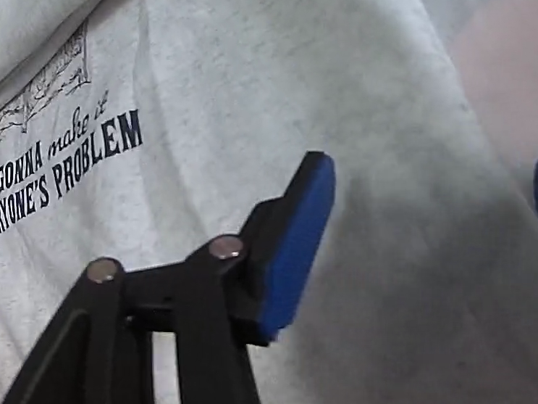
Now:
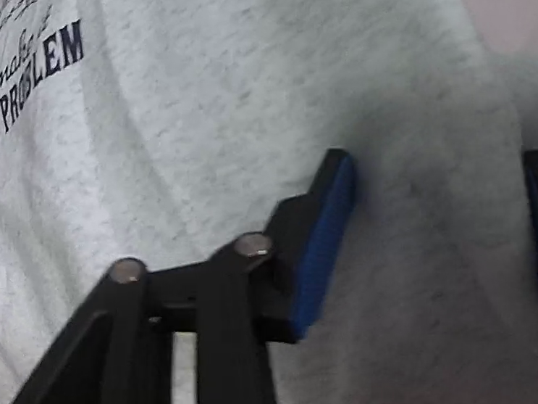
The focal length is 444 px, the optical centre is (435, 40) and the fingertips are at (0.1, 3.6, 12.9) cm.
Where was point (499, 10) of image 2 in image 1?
[512, 131]
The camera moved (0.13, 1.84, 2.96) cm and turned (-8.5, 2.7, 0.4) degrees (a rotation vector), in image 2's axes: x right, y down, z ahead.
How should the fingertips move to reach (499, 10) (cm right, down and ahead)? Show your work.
Same point in image 1: (512, 131)
Lens distortion: small
Without the rotation = (512, 131) rotated by (8.5, -2.7, -0.4) degrees = (490, 63)
Disparity in y = 63 − 10 = 53 px
Pixels from centre = 63 − 40 = 23 px
Depth = (focal length × move down − pixels from centre × move ahead) ÷ disparity = (444 × 1.84 − 23 × 2.96) ÷ 53 = (816.96 − 68.08) ÷ 53 = 748.88 ÷ 53 = 14.1 cm
Right of the camera = (x − centre x) × depth ÷ focal length = (499 − 435) × 14.1 ÷ 444 = 2.0 cm
Down from the camera = (y − centre y) × depth ÷ focal length = (10 − 40) × 14.1 ÷ 444 = -1.0 cm
From the fingertips = (right, down, depth) − fingertips = (2.0, -1.0, 14.1) − (0.1, 3.6, 12.9) = (1.9, -4.6, 1.2) cm
Between the fingers? no
